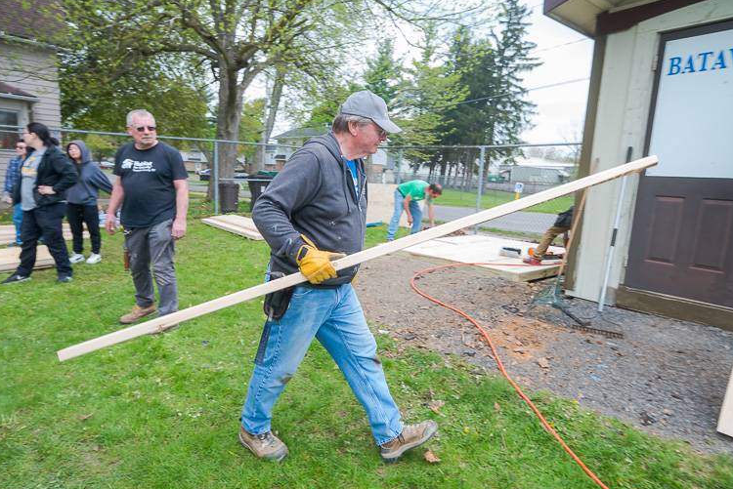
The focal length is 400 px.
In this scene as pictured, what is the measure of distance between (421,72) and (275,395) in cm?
1415

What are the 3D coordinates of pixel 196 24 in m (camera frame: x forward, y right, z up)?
(10.31, -4.34, 5.62)

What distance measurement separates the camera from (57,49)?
11.8 m

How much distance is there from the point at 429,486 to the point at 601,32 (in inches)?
204

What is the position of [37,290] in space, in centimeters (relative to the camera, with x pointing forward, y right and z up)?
(512, -416, -58)

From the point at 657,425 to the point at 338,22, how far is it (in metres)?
12.4

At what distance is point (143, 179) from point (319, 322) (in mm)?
2826

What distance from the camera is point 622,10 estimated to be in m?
4.54

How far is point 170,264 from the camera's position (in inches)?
162

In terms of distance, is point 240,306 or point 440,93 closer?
point 240,306

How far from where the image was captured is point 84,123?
16.9 metres

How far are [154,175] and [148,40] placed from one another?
897 centimetres

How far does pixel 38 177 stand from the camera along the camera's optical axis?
16.7ft

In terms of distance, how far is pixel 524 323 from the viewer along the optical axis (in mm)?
4360

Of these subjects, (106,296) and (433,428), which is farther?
(106,296)

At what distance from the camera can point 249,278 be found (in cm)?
599

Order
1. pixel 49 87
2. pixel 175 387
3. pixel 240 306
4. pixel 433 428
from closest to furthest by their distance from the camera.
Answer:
pixel 433 428 → pixel 175 387 → pixel 240 306 → pixel 49 87

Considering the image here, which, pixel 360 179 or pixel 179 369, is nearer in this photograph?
pixel 360 179

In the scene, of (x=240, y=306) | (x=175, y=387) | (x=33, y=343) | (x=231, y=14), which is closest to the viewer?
(x=175, y=387)

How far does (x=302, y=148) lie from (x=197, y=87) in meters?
16.3

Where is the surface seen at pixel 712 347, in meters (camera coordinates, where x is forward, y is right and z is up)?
(3.72, 3.18, -0.95)

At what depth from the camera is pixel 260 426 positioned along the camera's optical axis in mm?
2421

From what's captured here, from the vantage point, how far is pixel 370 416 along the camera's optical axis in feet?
7.87
